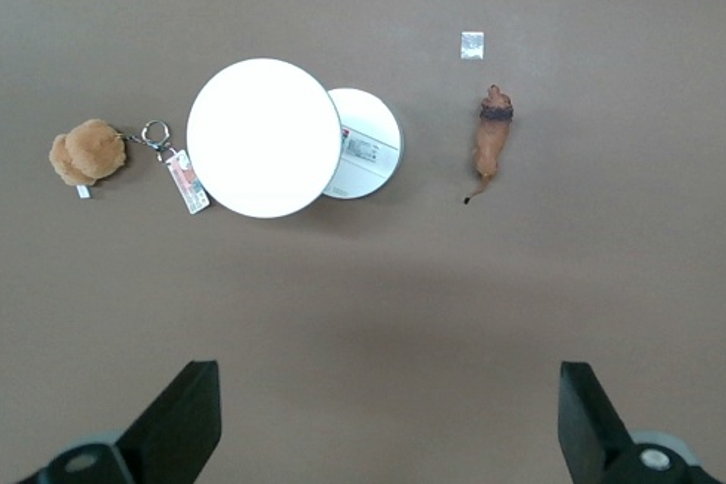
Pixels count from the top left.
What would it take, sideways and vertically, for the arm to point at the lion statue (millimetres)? Right by 77 mm, up by 41 mm
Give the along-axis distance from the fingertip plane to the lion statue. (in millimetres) Approximately 432 mm
